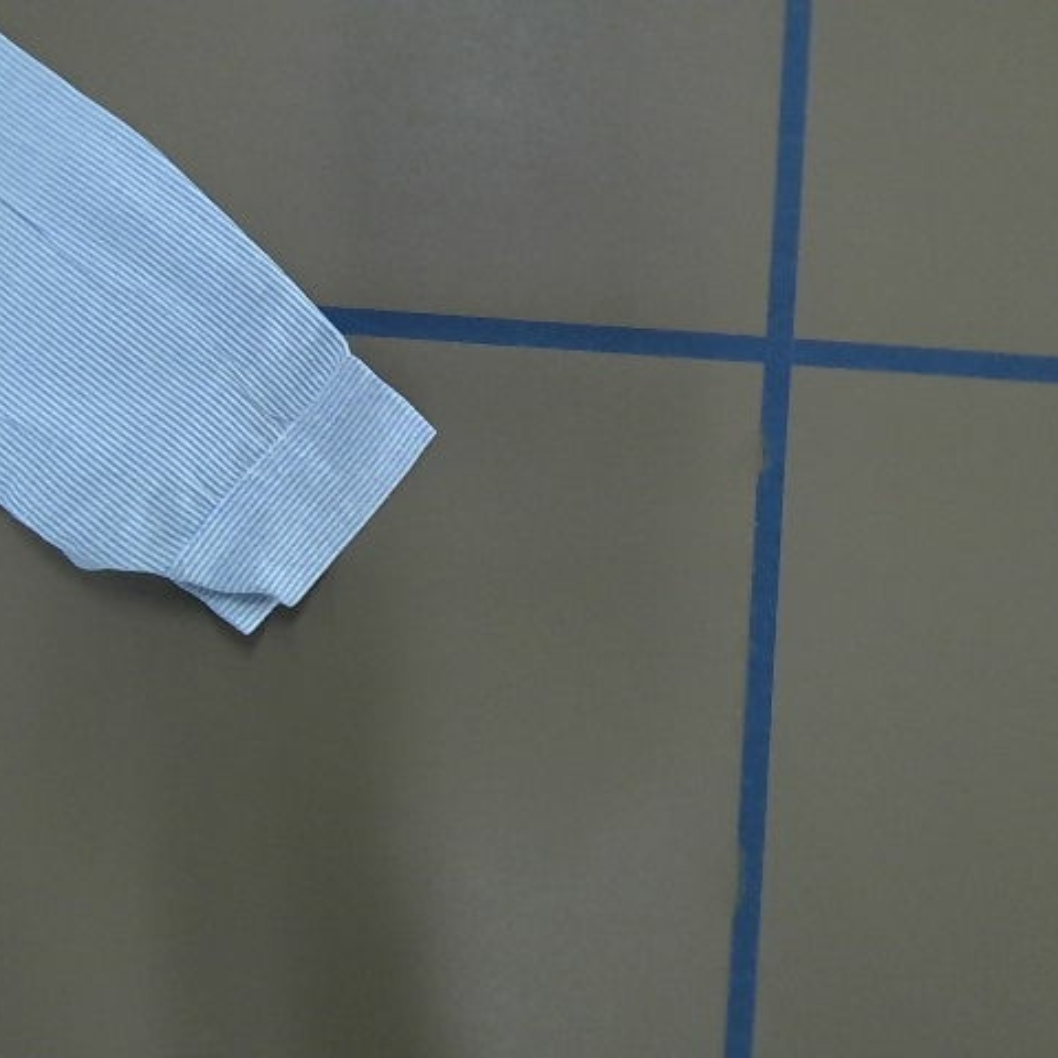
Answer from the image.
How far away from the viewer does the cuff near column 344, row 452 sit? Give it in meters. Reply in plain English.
From the viewpoint of this photo, the cuff near column 344, row 452 is 0.38 meters away.

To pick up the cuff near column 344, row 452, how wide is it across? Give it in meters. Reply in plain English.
The cuff near column 344, row 452 measures 0.04 meters across.

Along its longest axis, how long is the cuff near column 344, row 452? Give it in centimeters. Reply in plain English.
In the real world, the longest dimension of the cuff near column 344, row 452 is about 10 centimeters.

